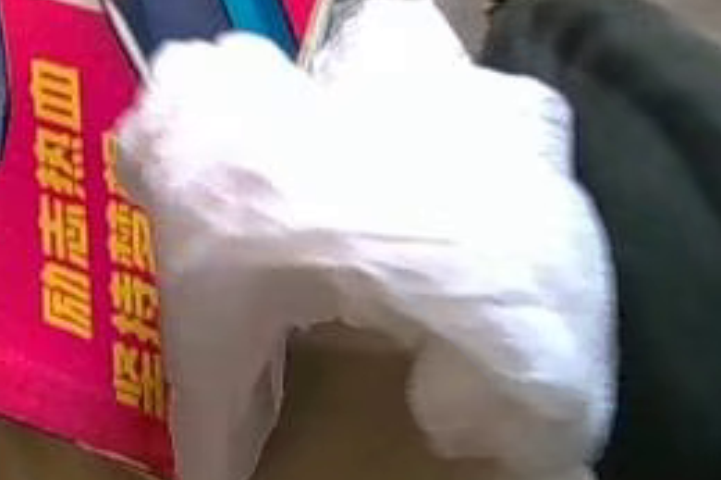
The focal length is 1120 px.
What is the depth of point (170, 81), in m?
0.10
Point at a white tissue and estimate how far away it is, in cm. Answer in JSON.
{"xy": [364, 226], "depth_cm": 7.0}
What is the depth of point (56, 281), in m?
0.12
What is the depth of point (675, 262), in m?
0.07
